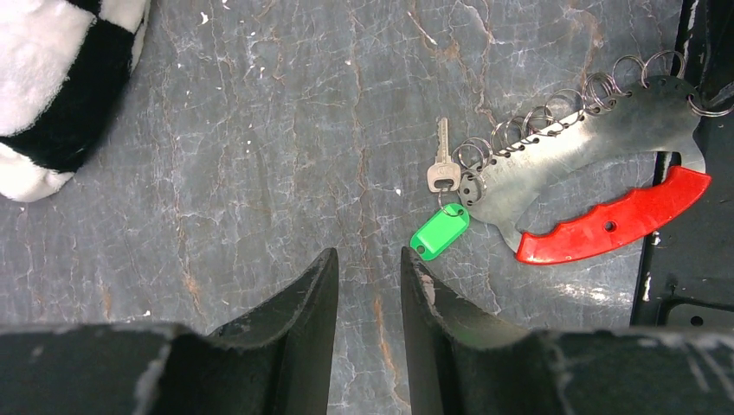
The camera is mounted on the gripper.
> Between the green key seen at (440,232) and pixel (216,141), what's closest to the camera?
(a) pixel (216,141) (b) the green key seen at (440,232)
b
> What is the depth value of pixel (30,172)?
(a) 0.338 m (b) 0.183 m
a
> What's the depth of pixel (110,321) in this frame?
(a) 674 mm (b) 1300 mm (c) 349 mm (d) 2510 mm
c
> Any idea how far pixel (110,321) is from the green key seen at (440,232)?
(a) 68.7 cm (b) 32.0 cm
b
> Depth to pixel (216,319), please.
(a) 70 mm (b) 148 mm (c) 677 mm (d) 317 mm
d
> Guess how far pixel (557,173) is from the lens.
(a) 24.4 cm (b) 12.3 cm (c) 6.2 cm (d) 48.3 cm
a
